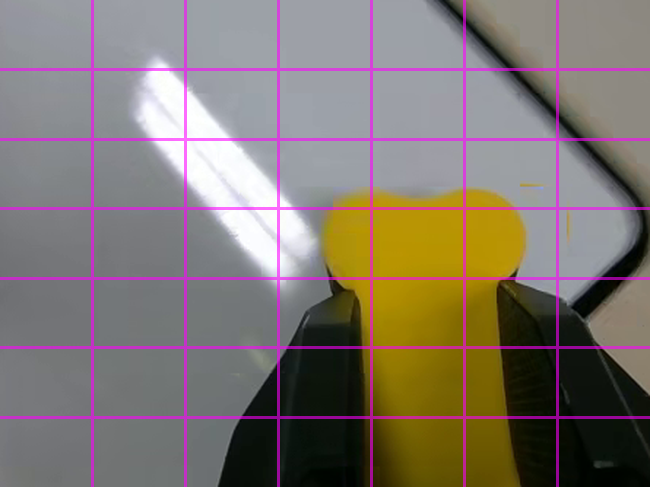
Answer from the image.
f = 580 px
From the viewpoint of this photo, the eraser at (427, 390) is 3.7 in away.
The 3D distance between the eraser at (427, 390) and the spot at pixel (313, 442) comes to 1.4 in.
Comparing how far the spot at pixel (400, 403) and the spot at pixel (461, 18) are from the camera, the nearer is the spot at pixel (400, 403).
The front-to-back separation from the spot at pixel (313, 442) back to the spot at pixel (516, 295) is 1.1 in.
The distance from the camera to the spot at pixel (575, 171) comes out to 5.1 in.
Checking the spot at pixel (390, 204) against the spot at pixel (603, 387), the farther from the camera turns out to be the spot at pixel (390, 204).
